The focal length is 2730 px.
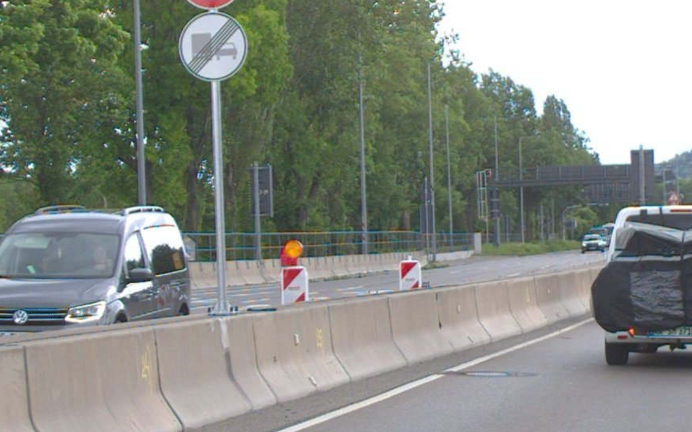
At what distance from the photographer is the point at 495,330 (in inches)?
1423

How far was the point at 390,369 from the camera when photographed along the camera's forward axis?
28366 mm

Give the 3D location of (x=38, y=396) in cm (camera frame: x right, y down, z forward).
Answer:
(-189, 110, 1681)

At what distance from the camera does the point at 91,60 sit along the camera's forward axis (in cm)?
6588

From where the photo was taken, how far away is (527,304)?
40.2 metres

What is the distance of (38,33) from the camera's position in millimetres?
61863

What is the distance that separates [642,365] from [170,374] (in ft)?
38.9

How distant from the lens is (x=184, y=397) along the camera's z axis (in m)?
20.5

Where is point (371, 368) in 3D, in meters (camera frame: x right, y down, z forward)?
(0.26, 1.54, 27.64)

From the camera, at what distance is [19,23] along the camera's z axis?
61.5 m

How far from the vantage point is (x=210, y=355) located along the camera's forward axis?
2153 centimetres

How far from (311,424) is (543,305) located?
2086cm

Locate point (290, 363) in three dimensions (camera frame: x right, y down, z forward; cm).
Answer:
(-50, 131, 2445)

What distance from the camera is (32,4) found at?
66.2 metres

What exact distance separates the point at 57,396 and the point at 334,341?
366 inches
